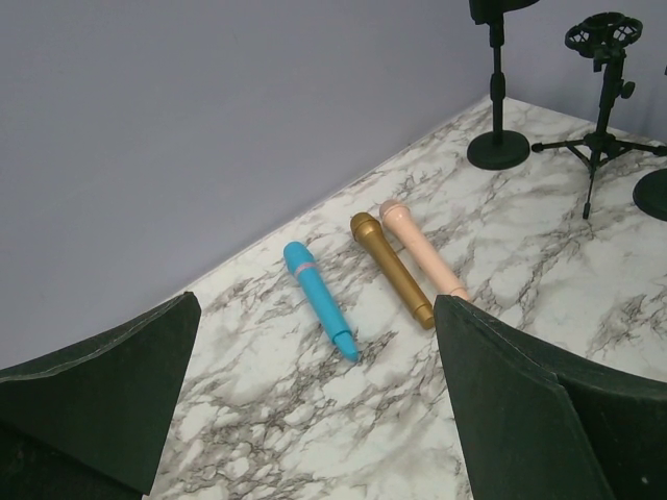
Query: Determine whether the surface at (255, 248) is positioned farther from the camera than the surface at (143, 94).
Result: Yep.
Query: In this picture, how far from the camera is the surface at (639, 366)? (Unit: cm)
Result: 44.4 cm.
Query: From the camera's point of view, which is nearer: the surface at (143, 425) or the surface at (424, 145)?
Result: The surface at (143, 425).
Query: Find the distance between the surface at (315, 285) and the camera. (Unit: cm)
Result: 60.5 cm.
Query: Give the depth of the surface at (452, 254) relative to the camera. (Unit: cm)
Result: 62.2 cm.
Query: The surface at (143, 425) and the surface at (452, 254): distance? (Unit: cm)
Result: 56.5 cm.
